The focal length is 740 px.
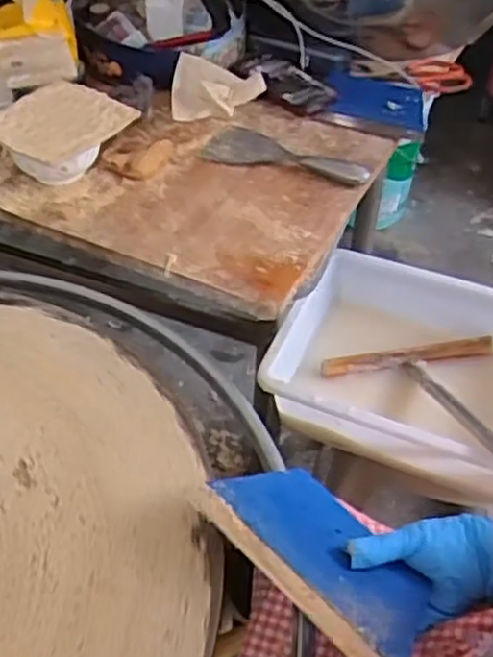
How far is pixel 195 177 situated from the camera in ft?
3.033

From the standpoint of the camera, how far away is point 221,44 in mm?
1080

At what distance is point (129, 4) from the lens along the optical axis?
1255mm

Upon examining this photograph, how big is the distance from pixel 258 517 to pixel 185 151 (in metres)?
0.576

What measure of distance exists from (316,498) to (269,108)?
24.98 inches

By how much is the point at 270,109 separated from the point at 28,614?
76.3 cm

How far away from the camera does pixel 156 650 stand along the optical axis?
0.503 m

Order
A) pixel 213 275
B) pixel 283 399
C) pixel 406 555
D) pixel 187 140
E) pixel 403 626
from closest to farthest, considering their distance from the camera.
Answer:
pixel 403 626
pixel 406 555
pixel 213 275
pixel 283 399
pixel 187 140

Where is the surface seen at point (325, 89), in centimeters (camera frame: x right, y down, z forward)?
(11.5, -34.8, 107.4)

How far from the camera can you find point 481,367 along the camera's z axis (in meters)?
0.998

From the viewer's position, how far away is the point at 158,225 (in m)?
0.867

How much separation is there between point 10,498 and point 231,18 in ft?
2.796

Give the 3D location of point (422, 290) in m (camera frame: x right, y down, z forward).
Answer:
(0.245, -0.053, 1.033)

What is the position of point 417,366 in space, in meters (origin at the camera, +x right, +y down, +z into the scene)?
(0.228, 0.050, 0.987)

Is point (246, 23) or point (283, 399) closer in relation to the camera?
point (283, 399)

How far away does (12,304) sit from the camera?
0.734 m

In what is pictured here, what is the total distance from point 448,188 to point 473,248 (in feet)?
0.819

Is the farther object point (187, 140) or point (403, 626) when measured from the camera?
point (187, 140)

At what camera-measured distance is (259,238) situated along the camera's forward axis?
0.848 metres

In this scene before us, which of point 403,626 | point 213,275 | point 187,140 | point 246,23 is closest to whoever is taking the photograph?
point 403,626

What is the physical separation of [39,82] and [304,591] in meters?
0.771

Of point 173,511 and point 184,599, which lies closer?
point 184,599

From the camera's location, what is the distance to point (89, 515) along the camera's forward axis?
573 mm
